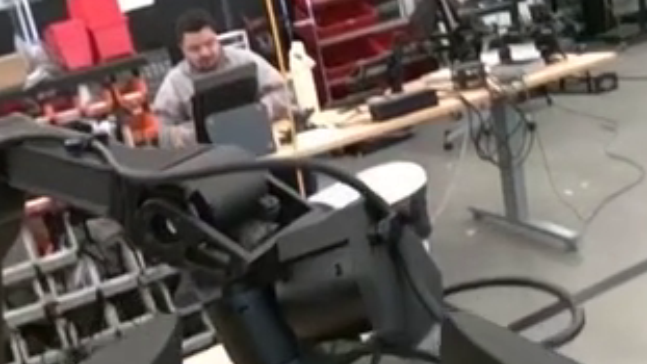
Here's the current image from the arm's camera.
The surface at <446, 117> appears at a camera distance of 2.67 metres.
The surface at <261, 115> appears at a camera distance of 2.42 metres.
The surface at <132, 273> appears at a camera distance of 2.32 metres.
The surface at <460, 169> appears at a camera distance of 4.28 metres.
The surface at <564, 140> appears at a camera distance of 4.41 metres.
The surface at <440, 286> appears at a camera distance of 0.36 metres.
